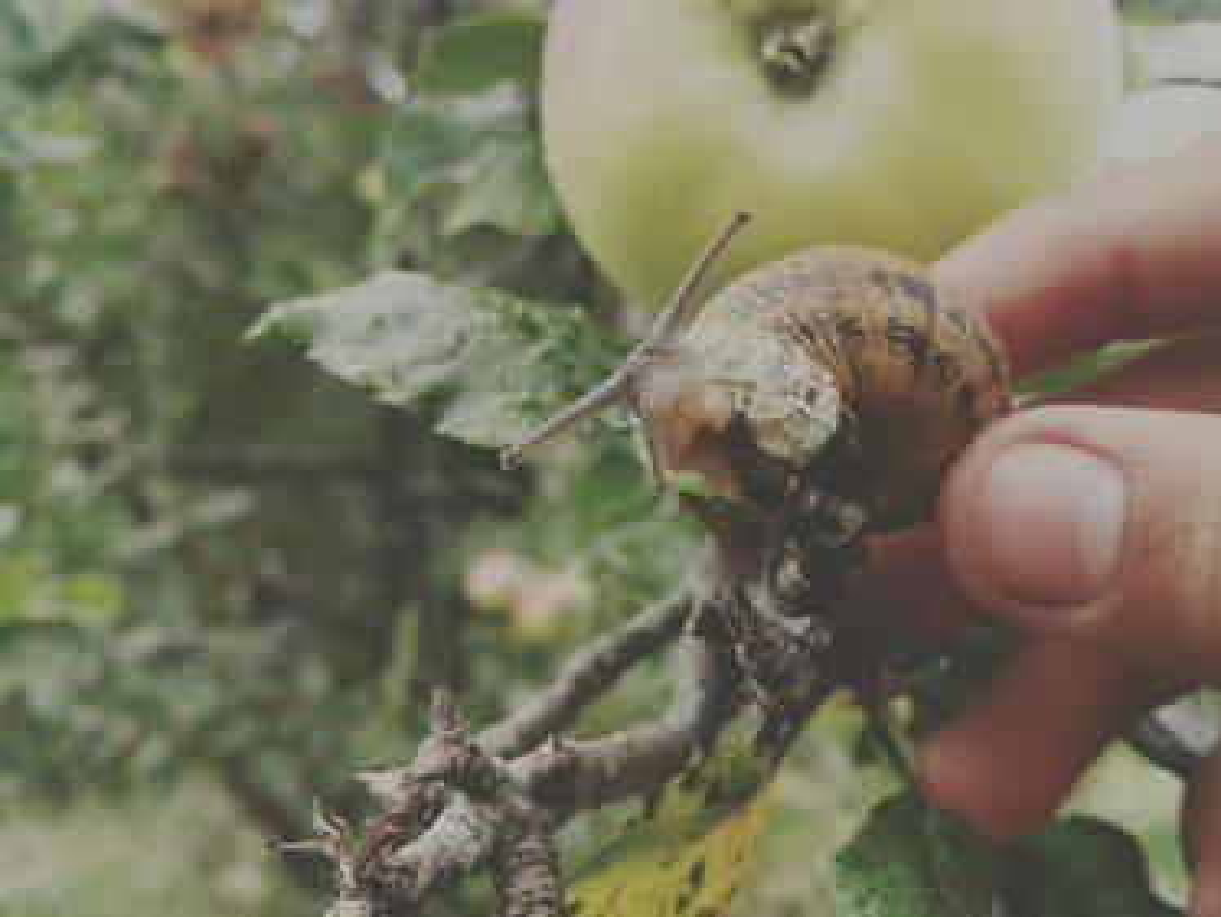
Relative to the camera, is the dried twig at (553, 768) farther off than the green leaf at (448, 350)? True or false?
False.
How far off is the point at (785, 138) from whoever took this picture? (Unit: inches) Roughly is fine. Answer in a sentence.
Along the camera's viewing axis, the point at (785, 138) is 11 inches out.
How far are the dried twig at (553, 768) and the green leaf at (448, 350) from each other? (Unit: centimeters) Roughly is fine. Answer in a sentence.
The dried twig at (553, 768) and the green leaf at (448, 350) sit about 8 centimeters from each other.
